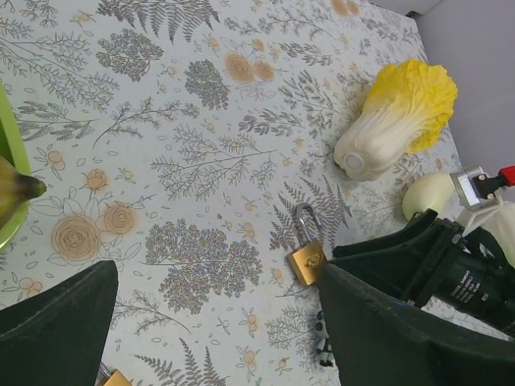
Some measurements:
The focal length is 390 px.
Does 30 cm of forward motion overshoot the brass padlock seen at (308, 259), in terms of where the gripper's fingertips end up? Format: JSON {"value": true}
If a person nudged the brass padlock into line with the gripper, toward which side of the image would they nudge it? Format: JSON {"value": "left"}
